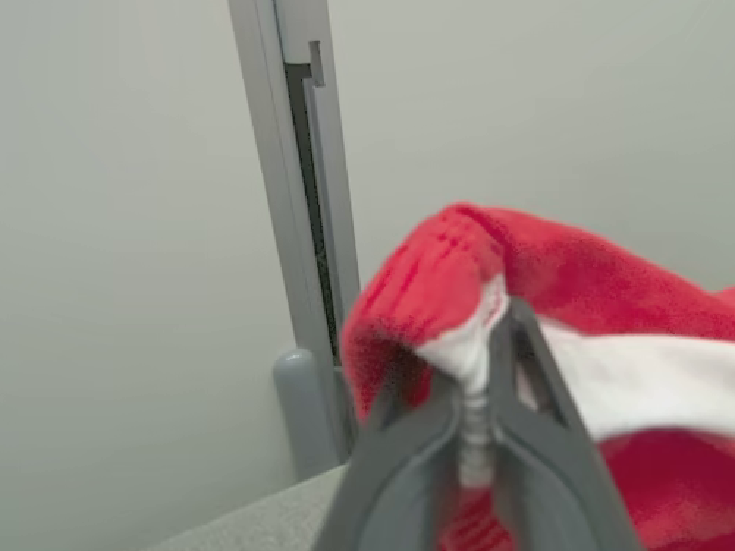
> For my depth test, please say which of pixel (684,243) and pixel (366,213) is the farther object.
Pixel (684,243)
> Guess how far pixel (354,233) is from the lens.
24.8 in
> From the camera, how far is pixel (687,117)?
28.1 in
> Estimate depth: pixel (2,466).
23.8 in
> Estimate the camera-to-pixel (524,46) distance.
23.8 in
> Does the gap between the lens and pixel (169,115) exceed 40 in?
No
